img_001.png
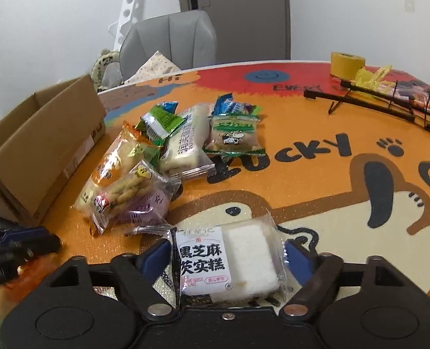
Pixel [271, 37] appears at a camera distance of 1705mm.
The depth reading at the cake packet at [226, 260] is 117mm.
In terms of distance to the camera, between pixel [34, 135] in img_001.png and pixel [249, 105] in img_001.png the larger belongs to pixel [249, 105] in img_001.png.
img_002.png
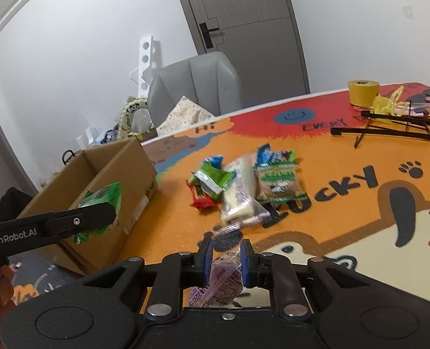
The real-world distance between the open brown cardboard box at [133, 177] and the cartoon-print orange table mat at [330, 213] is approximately 270mm.
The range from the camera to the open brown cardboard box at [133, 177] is 327mm.
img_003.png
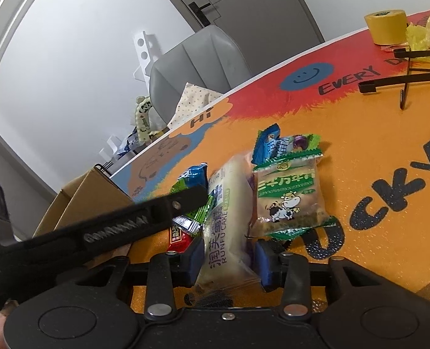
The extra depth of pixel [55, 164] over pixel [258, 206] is 2131mm.
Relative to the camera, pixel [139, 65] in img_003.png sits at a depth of 1713mm.
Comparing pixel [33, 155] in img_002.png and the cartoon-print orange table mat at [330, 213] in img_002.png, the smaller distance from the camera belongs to the cartoon-print orange table mat at [330, 213] in img_002.png.
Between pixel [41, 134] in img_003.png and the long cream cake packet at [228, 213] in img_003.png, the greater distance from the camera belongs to pixel [41, 134] in img_003.png.
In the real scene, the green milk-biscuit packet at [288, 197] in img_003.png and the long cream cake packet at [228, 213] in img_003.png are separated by 46mm, point to point.
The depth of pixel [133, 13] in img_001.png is 1440mm.
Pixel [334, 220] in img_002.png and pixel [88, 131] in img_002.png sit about 2298mm from each other.
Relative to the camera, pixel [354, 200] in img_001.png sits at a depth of 181mm.
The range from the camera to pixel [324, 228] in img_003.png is 147mm.
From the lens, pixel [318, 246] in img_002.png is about 210mm away.
